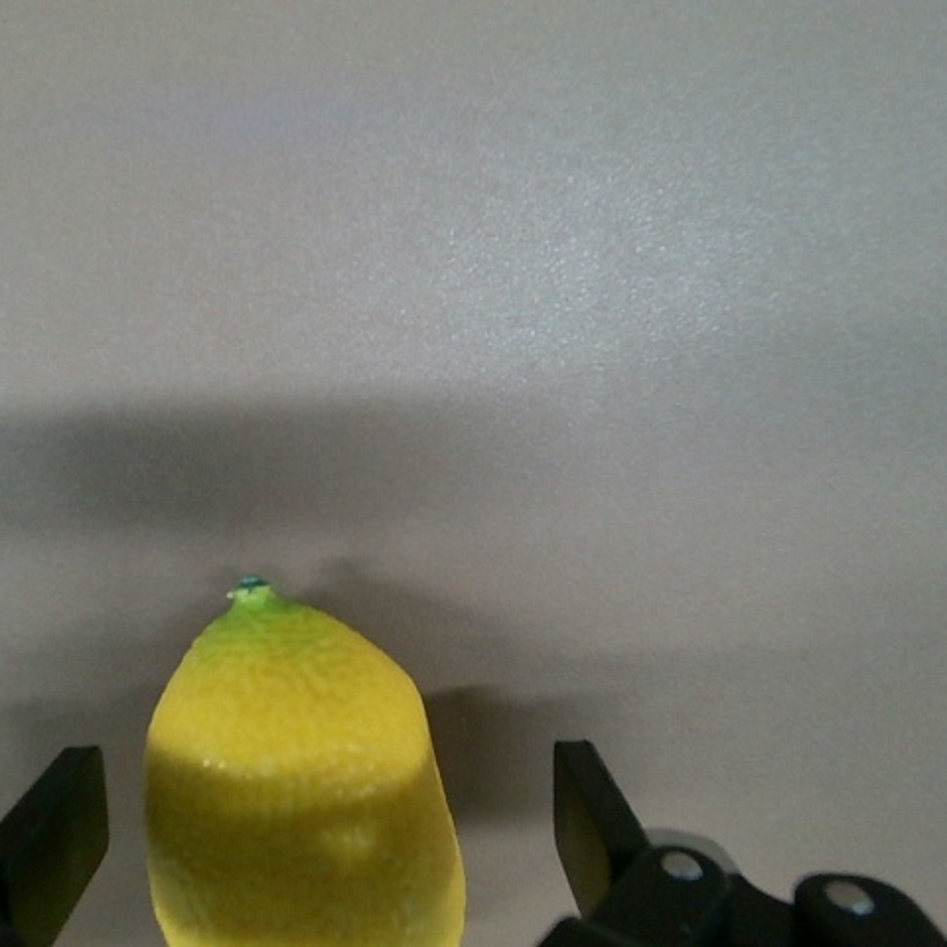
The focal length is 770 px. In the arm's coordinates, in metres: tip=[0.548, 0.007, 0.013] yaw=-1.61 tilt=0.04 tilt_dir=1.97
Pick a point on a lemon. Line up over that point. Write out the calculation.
Lemon: at (300, 817)
Going straight down, the gripper lands at: (331, 755)
Error right in the image ≈ -0.001 m
Error up in the image ≈ 0.009 m, after correcting for the viewing angle (in raw pixels, the point is below the landing spot)
Image right, in the arm's axes = (cos(yaw), sin(yaw)) = (cos(-1.61), sin(-1.61)) = (-0.039, -0.999)
Image up, in the arm's axes = (-sin(yaw), cos(yaw)) = (0.999, -0.039)
Move = error right × image right + error up × image up = -0.001 × (-0.039, -0.999) + 0.009 × (0.999, -0.039) = (0.009, 0.001) m
New position = tip + move = (0.548, 0.007) + (0.009, 0.001) = (0.557, 0.008) m
Length of the move = √(0.009² + 0.001²) = 0.009 m
Lined up already (within 0.02 m)? 0.009 < 0.02, so yes
